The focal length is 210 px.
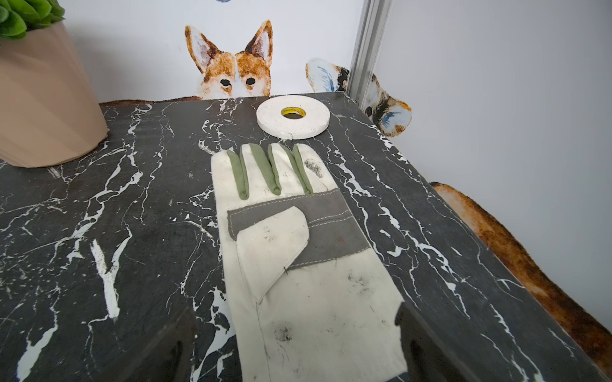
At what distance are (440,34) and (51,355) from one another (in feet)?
1.618

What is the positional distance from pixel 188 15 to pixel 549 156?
487 millimetres

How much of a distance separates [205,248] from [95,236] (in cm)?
10.5

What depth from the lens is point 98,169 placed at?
259mm

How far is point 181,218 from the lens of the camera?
219 millimetres

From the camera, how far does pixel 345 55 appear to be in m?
0.436

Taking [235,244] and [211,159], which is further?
[211,159]

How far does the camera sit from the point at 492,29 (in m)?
0.234

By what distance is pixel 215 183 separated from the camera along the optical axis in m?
0.245

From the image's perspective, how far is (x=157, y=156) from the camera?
27.9 cm

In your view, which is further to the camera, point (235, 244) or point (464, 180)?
point (464, 180)

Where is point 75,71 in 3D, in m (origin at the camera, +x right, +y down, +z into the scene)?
(-0.247, -0.127, 0.238)

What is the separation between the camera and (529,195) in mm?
220

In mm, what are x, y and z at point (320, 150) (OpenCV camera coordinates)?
(34, -57, 305)

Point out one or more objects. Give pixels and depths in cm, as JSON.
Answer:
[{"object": "white-and-grey work glove", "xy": [298, 264], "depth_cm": 18.6}]

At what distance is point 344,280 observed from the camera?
0.591 feet

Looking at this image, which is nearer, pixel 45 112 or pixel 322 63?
pixel 45 112
